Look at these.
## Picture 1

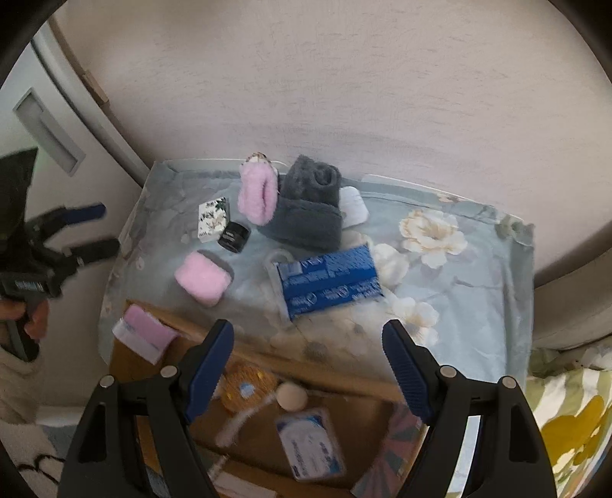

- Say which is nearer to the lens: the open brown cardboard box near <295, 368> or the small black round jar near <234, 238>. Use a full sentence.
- When the open brown cardboard box near <295, 368> and the small black round jar near <234, 238> are compared by distance to the camera, the closer is the open brown cardboard box.
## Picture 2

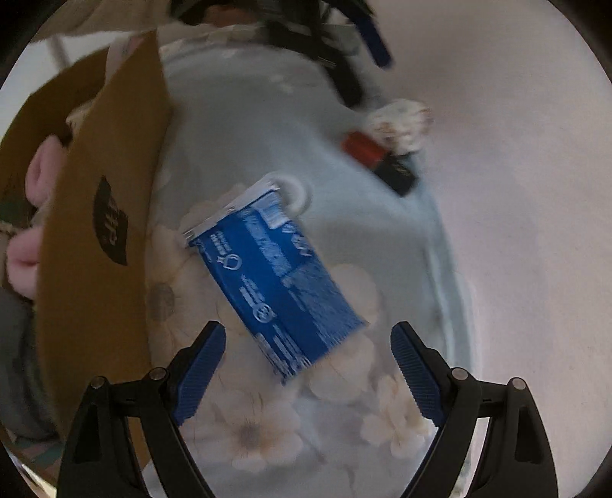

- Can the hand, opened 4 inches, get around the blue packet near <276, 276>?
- Yes.
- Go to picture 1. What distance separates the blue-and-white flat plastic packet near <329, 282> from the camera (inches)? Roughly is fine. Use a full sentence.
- The camera's distance to the blue-and-white flat plastic packet near <329, 282> comes out to 11 inches.
